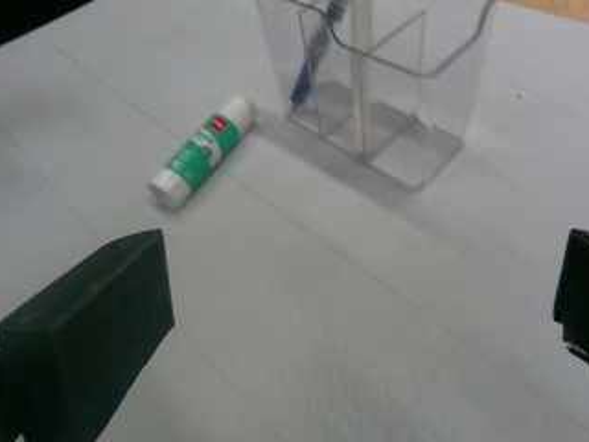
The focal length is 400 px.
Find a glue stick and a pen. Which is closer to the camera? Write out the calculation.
Glue stick: pixel (192, 164), depth ≈ 26.6 cm
Pen: pixel (313, 50), depth ≈ 23.1 cm
Compare the depths: 23.1 < 26.6
Closer: pen
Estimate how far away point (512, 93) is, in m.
0.299
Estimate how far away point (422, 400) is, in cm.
18.5
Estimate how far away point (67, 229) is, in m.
0.274
